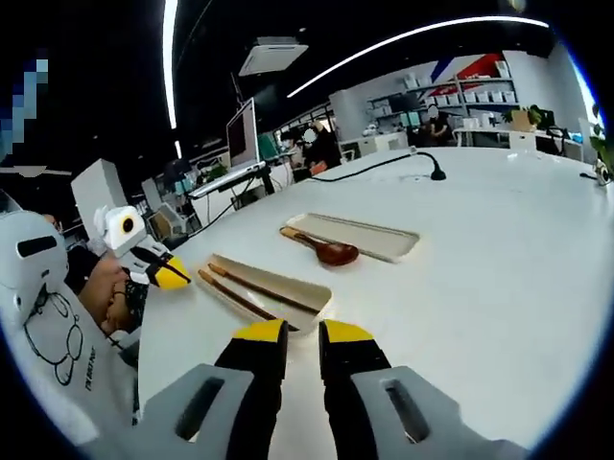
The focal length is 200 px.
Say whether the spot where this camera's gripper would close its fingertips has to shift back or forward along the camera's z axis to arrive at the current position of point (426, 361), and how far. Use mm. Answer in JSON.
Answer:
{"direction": "back", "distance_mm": 40}

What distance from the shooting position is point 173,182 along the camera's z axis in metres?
3.525

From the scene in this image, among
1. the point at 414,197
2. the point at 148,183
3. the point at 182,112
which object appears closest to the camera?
the point at 414,197

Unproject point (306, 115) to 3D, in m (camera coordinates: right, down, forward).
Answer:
(0.055, -3.517, 5.533)

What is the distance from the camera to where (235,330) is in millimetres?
165

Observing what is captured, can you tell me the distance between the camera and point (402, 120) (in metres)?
3.042

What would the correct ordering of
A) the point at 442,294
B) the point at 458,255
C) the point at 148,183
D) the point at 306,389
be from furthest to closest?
the point at 148,183, the point at 458,255, the point at 442,294, the point at 306,389

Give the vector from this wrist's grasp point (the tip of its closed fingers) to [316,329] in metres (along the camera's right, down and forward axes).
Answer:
(-0.002, 0.023, 0.017)

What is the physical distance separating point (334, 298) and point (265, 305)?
0.067 metres

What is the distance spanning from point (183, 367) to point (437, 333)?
0.209 meters

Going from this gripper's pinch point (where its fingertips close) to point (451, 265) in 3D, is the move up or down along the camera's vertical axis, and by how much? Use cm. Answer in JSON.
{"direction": "up", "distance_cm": 2.1}

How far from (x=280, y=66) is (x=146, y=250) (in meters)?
3.703

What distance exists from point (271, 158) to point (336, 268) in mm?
1717

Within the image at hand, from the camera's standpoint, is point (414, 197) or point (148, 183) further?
point (148, 183)

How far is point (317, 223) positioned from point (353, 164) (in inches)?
23.68

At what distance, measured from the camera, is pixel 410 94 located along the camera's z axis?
2741 millimetres

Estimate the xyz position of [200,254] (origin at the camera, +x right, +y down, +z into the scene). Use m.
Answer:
(-0.218, 0.052, 0.381)

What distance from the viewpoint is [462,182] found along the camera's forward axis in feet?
1.014

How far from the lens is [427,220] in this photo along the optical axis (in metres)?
0.235

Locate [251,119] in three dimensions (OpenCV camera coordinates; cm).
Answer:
(-18.1, -37.8, 60.4)

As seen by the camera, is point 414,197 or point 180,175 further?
point 180,175

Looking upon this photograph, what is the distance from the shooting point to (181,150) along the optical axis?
4.628 meters

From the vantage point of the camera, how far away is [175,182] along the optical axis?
350.1 centimetres

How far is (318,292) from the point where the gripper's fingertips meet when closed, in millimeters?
43

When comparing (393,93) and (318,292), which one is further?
(393,93)

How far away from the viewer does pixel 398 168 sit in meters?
0.545

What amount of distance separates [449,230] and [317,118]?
6.271 meters
